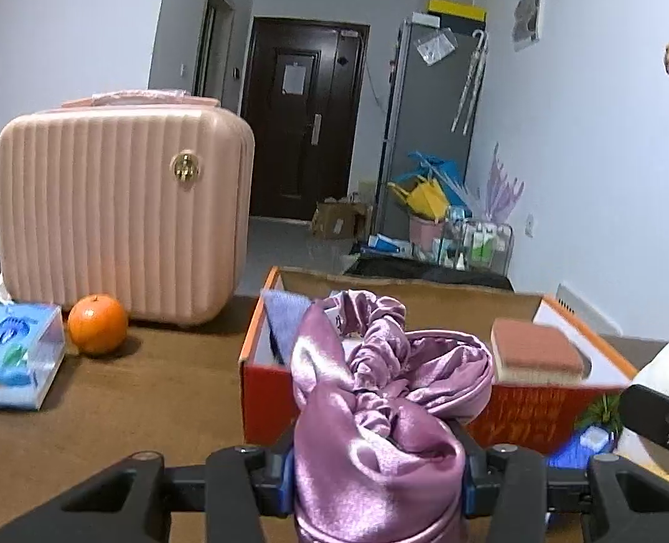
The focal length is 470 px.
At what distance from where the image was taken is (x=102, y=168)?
432 mm

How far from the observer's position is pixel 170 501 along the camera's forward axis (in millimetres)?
92

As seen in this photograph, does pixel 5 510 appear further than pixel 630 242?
No

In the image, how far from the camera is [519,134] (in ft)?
6.69

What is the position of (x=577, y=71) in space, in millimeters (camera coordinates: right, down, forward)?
(878, -774, 1454)

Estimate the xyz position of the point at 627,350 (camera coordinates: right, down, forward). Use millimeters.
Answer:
(416, 106, 563)

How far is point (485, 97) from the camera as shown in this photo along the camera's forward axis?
2.65 m

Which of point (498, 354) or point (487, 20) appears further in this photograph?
point (487, 20)

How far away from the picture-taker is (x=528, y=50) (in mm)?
1962

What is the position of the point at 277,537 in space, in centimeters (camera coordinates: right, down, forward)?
(-3.6, 15.2, 23.6)

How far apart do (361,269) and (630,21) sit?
115.2 centimetres

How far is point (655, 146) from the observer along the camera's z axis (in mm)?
987

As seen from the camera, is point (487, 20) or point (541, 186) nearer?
point (541, 186)

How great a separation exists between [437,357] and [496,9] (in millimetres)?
3049

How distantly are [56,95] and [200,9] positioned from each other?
1.20 m

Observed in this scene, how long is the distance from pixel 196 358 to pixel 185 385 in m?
0.06

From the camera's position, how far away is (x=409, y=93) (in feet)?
9.25

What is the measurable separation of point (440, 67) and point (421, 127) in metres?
0.43

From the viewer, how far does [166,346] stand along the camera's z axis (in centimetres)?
45.6

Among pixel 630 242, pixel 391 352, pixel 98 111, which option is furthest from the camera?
pixel 630 242

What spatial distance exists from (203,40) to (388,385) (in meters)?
3.84

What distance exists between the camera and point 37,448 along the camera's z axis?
0.28 metres

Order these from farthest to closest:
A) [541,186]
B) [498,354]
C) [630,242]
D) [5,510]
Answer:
[541,186], [630,242], [498,354], [5,510]
